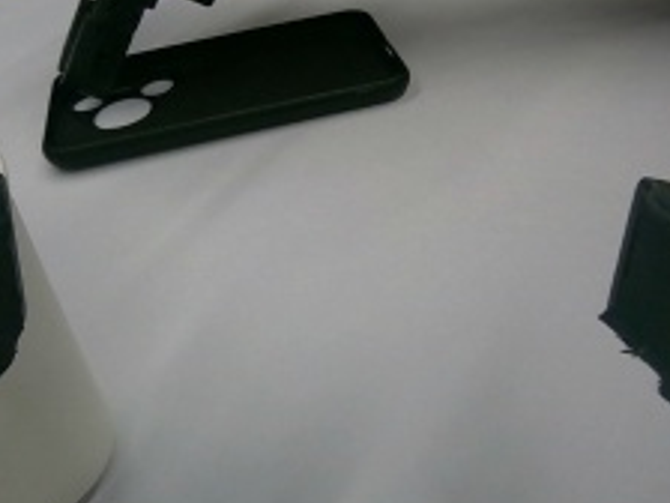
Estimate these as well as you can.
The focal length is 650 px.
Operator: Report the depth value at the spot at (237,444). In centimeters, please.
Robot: Maybe 18.0 cm.
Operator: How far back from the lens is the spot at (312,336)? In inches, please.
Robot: About 8.0 in from the camera.
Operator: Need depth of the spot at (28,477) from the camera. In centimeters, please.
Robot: I'd estimate 14.4 cm.
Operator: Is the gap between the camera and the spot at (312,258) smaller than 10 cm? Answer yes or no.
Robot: No.
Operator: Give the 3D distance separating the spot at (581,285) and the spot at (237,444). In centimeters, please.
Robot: approx 11.6 cm
